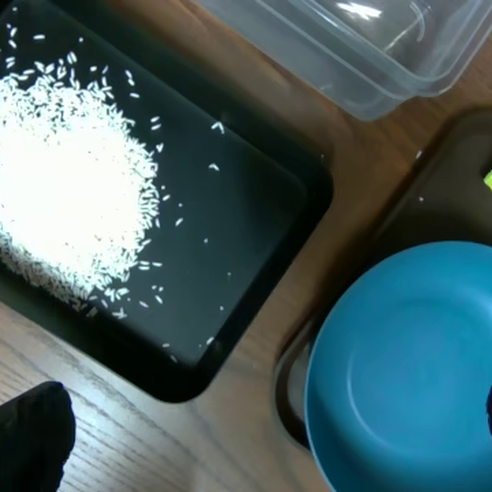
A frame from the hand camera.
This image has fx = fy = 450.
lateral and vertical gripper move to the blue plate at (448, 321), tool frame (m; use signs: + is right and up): 0.132, -0.129
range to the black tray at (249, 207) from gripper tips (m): 0.239
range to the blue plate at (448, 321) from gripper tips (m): 0.280
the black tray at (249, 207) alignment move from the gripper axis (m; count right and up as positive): -0.021, -0.044
